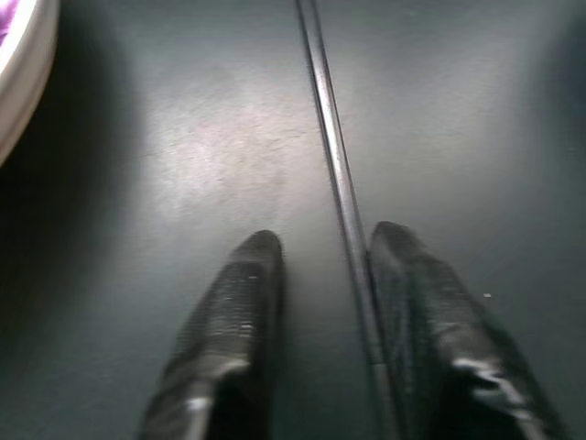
lens-to-stick @ (335, 165) distance (cm): 12.0
line length the spot at pixel (145, 53) to the stick @ (335, 165) (cm): 8.7
depth order the spot at pixel (356, 349) vs the spot at pixel (333, 149) - farther: spot at pixel (333, 149)
depth to the spot at pixel (233, 328) (cm): 6.1
the spot at pixel (333, 149)–the spot at pixel (233, 328) distance (cm): 7.7
